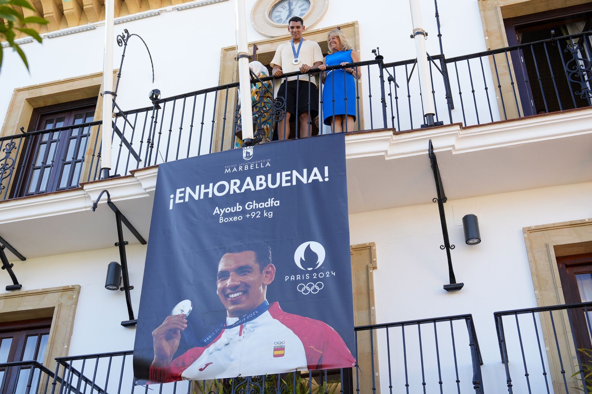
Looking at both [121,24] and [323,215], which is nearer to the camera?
[323,215]

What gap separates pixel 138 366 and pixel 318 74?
339cm

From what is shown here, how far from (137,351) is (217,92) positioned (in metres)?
2.90

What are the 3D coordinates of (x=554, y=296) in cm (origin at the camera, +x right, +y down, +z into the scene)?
(218, 84, 579)

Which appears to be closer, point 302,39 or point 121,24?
point 302,39

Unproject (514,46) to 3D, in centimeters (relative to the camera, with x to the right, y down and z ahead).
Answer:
(201, -139, 630)

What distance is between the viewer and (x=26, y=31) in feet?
7.12

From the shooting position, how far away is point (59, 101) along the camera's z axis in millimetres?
9062

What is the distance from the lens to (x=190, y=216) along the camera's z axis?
5953 millimetres

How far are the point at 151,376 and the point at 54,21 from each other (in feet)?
20.0

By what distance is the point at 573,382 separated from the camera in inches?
211

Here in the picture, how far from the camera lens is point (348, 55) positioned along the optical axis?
693cm

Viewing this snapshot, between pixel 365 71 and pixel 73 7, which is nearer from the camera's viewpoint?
pixel 365 71

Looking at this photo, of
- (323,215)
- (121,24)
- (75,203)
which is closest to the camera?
(323,215)

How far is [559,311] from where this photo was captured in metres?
5.68

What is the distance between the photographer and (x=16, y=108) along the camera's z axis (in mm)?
8875

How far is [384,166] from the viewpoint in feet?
20.1

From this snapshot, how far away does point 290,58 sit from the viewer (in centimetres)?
725

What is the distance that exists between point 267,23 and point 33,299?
13.8ft

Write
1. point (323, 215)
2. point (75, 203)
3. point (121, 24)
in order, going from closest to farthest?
point (323, 215)
point (75, 203)
point (121, 24)

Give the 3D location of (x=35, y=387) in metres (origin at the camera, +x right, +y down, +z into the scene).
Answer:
(-2.56, 1.88, 6.74)

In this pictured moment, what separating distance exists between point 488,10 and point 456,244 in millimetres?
2960

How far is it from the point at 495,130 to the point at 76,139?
4.94 meters
